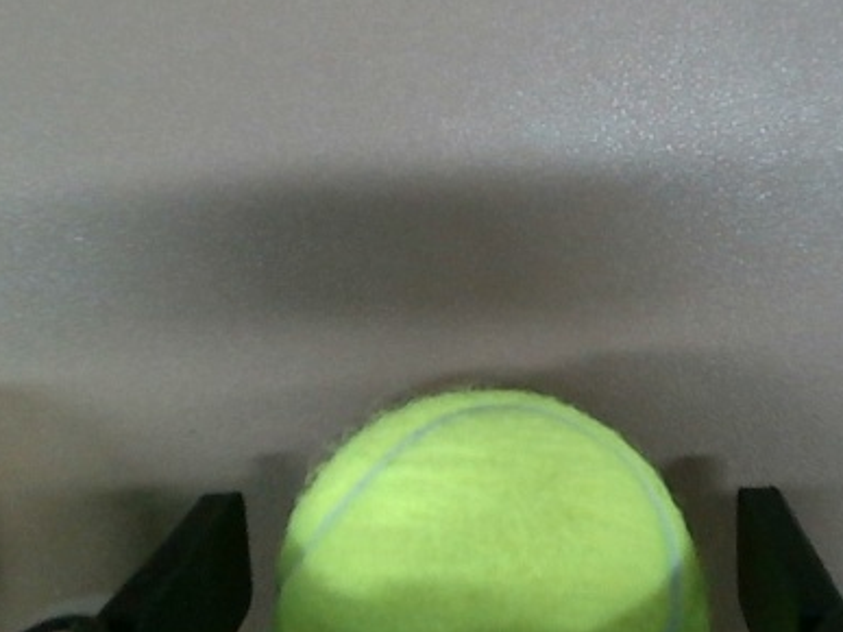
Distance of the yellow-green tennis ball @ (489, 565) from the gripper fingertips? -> 1.8 inches
